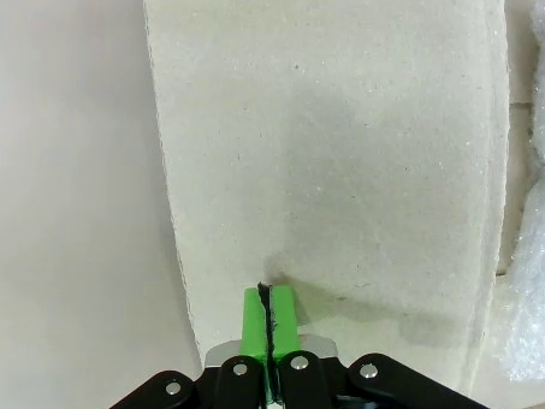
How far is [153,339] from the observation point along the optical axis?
0.241 m

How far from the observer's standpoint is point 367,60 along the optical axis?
0.430ft

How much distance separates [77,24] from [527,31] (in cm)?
22.1

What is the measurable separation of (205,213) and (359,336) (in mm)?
76

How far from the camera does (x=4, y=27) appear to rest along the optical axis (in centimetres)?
18.2

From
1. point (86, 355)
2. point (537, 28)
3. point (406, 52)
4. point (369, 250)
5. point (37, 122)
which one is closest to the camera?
point (406, 52)

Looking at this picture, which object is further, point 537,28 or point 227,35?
point 537,28

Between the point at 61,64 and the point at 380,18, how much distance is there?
0.499 ft

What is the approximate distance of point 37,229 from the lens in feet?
0.719

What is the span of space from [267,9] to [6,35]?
148 millimetres

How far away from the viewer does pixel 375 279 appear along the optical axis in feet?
0.506

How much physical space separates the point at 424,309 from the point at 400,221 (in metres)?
0.038

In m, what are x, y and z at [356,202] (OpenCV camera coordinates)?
(0.029, -0.001, 0.146)

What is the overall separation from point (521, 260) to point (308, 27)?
6.78 inches

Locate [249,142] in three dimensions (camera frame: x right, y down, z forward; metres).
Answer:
(-0.008, -0.021, 0.144)

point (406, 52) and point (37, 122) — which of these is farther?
point (37, 122)

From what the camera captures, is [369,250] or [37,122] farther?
[37,122]

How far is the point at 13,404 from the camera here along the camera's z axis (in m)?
0.271

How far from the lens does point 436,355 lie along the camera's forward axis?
6.39 inches

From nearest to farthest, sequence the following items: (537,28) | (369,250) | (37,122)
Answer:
(369,250), (537,28), (37,122)

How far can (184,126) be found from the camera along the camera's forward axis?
0.145 meters

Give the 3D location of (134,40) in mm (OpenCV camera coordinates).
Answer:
(-64, -77, 186)

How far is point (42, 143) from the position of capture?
0.203 meters
